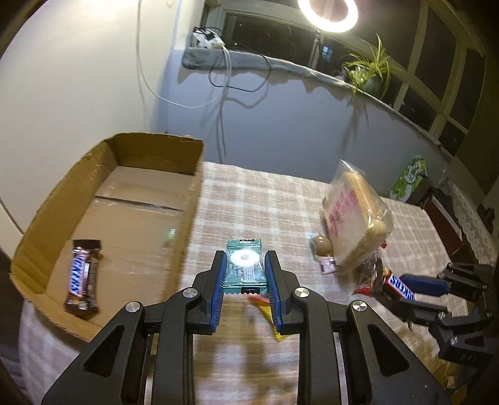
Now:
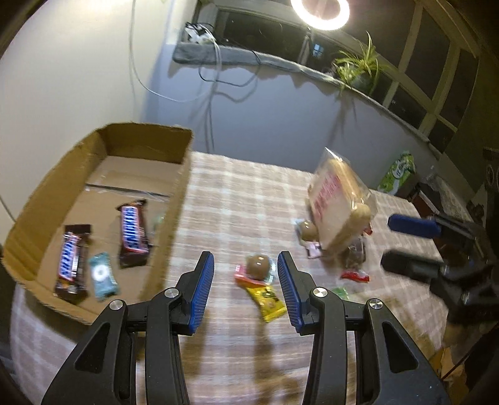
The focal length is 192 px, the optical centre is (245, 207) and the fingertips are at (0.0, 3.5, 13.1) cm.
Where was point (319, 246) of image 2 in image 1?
[333, 261]
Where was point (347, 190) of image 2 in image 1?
[364, 206]
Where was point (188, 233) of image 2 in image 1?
[201, 250]
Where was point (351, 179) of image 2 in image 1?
[366, 194]
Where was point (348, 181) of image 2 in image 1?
[364, 196]
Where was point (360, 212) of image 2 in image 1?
[376, 230]
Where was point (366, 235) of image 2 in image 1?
[380, 249]
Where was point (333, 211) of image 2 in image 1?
[349, 226]
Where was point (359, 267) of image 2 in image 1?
[372, 282]
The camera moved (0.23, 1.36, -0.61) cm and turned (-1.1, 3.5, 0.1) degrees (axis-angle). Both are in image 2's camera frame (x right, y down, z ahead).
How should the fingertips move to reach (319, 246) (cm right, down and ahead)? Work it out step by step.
Match in image 1: (333, 261)
Lens distortion: too large to triangulate
Depth: about 23.3 cm
Right of the camera: about 9.5 cm
Down from the camera: about 5.1 cm
Offset = (right, down, depth) - fingertips = (9.5, 5.1, 23.3) - (0.0, 3.5, 13.1) = (9.5, 1.6, 10.2) cm
Between the fingers? no
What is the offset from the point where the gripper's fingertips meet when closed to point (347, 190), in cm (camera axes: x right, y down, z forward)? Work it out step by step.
Match in image 1: (364, 206)
Lens distortion: too large to triangulate
Depth: about 19.3 cm
Right of the camera: about 11.4 cm
Down from the camera: about -1.9 cm
Offset = (right, down, depth) - fingertips = (11.4, -1.9, 19.3) - (0.0, 3.5, 13.1) = (11.4, -5.4, 6.2) cm
Between the fingers? no
